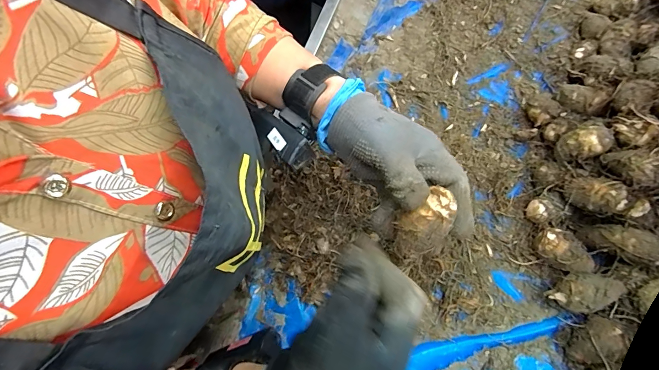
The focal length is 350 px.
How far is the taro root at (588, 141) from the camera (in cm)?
41.7
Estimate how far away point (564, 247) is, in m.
0.406
